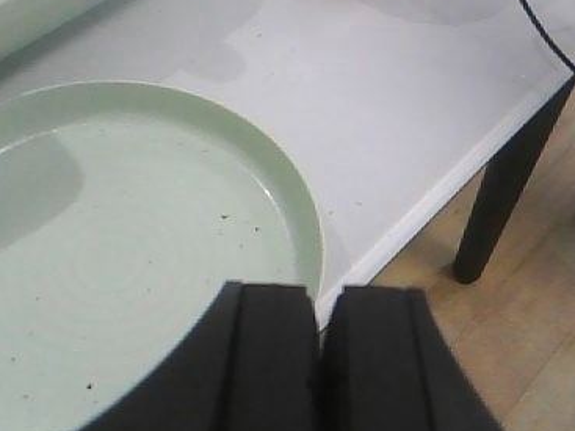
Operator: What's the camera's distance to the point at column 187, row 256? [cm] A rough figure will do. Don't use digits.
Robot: thirty-five centimetres
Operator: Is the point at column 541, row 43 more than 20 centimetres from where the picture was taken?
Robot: yes
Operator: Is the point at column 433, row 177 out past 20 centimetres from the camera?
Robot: yes
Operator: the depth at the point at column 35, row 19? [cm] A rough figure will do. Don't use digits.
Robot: thirty-seven centimetres
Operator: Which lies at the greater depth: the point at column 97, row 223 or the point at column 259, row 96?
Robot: the point at column 259, row 96
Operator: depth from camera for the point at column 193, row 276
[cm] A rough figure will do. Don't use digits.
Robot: thirty-four centimetres
